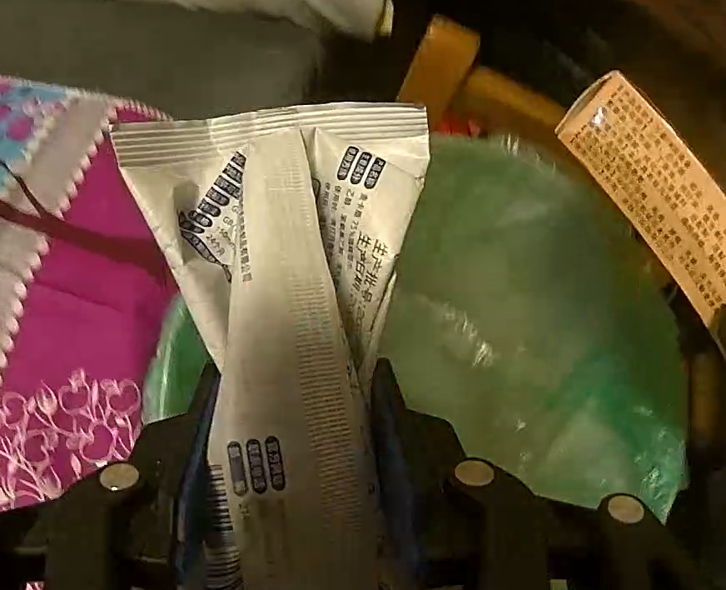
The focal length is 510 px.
### which of the silver foil packet at column 286, row 290 and the green bag at column 528, row 323 does the camera see from farther away
It would be the green bag.

### Quick check: how far is the green bag at column 528, row 323 from the point at column 235, row 372?
They're about 9.8 inches apart.

### What is the true 3D distance from the point at column 631, row 448 to the silver foil packet at column 286, row 290?
8.9 inches or so.

### What's the spatial distance between the point at column 223, row 83 and the point at column 188, row 246?
Best guess: 8.8 inches.

### What depth does the camera see the point at column 188, row 246 at?
4.2 inches from the camera.

### Could you estimate how far the point at column 235, row 372 is from the camera?
The point at column 235, row 372 sits about 3.6 inches away.

### Distance of the point at column 223, row 83 from camera < 30 inches?
Yes

### Of the two, the point at column 631, row 448 and the point at column 230, row 24, which one is farther back?
The point at column 230, row 24 is the more distant one.

